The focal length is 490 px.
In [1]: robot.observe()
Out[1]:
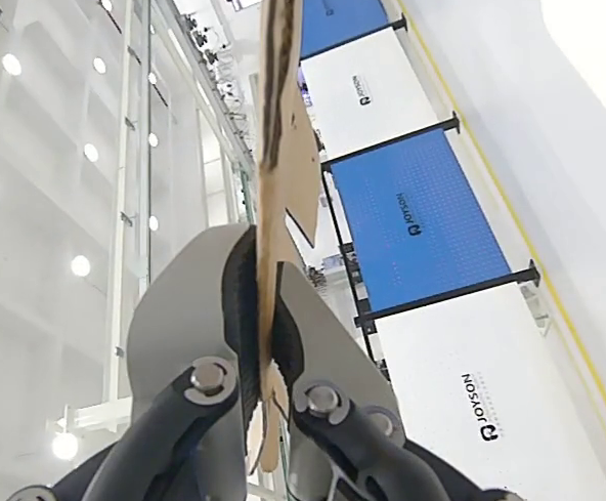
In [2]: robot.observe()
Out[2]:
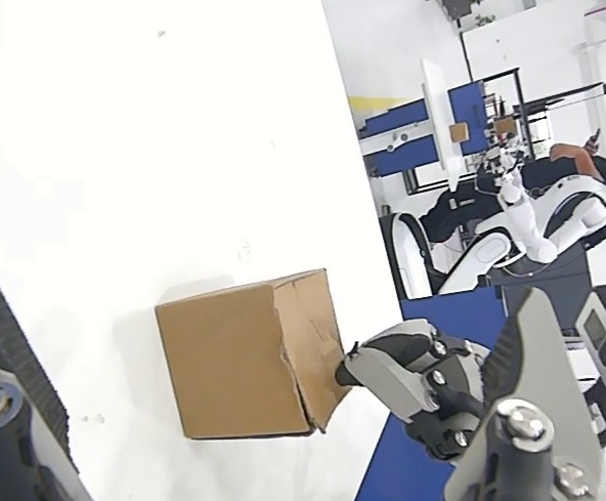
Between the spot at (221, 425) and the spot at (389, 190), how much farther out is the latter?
3.38 m

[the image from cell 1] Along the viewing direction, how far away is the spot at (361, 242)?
3.53 m

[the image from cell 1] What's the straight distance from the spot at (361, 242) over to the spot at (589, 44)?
2.93 m

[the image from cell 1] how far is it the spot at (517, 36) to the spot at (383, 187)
1.47 m

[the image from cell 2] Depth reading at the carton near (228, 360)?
0.27 m

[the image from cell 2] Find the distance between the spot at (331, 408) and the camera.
0.28 m

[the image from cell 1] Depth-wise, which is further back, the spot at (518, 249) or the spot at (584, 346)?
the spot at (518, 249)

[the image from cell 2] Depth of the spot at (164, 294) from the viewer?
0.29 m

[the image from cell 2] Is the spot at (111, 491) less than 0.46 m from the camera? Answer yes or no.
yes

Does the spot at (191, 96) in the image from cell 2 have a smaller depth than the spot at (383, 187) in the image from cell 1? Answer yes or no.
yes

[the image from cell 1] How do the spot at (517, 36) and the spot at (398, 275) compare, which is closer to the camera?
the spot at (517, 36)

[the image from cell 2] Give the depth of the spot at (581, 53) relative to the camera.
6.00 m

